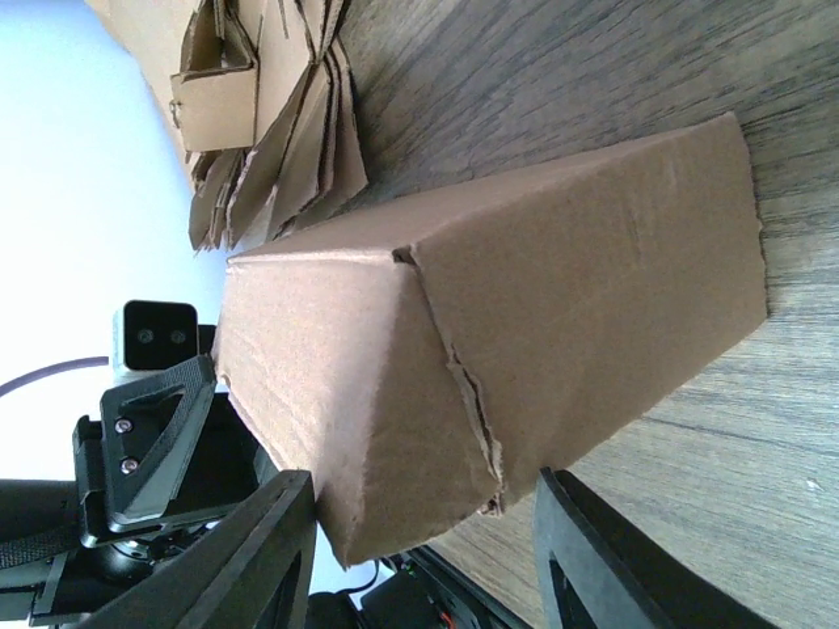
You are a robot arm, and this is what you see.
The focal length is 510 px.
the paper box @ (426, 347) up/down offset (gripper frame) = 32 millimetres up
